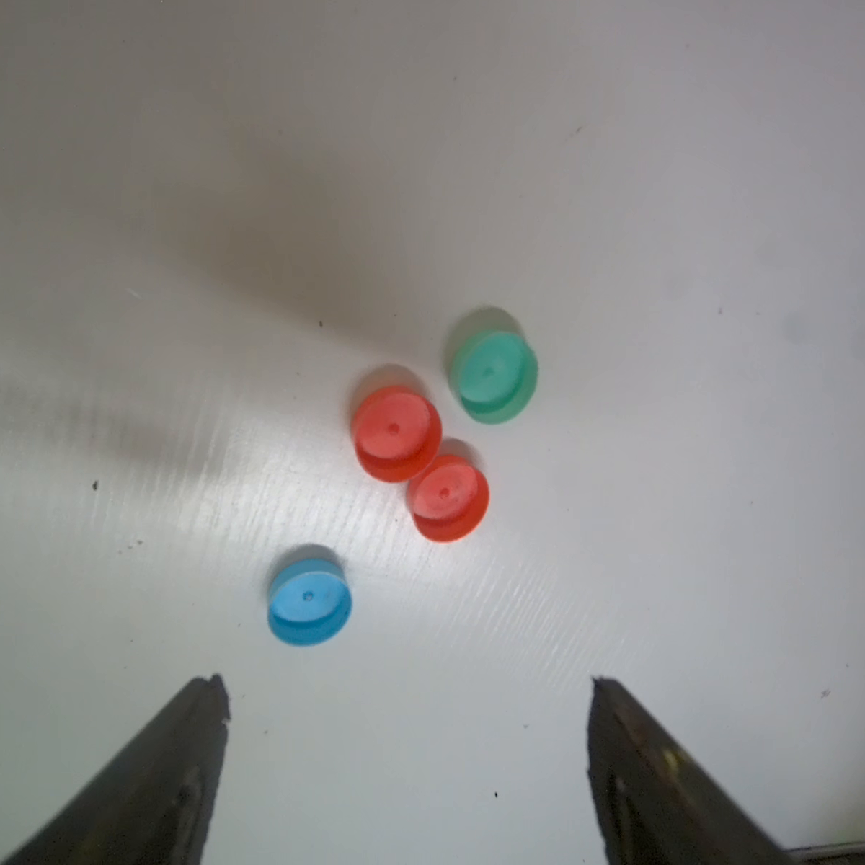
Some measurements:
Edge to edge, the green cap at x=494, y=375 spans three centimetres.
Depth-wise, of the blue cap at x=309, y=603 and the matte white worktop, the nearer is the matte white worktop.
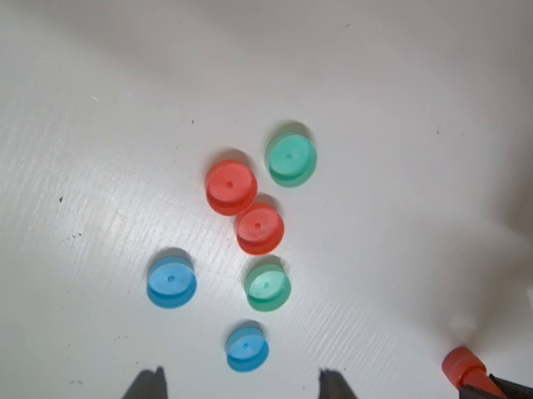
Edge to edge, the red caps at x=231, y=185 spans three centimetres.
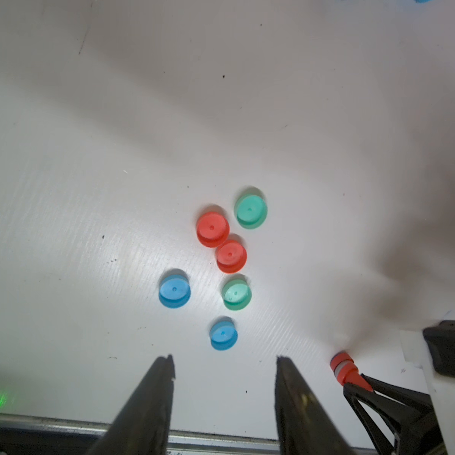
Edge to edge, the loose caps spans three centimetres.
